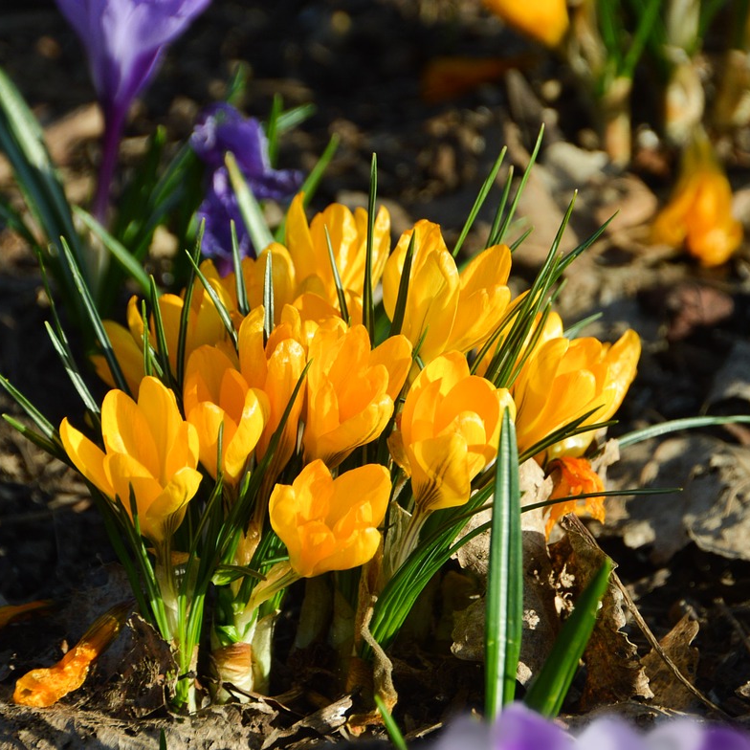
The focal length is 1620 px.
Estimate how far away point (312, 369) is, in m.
0.344
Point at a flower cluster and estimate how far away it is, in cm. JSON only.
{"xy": [321, 420], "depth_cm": 34.5}
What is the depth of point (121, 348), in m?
0.379
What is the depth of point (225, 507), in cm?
35.9
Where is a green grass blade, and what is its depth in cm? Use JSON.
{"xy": [503, 579], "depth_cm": 32.9}
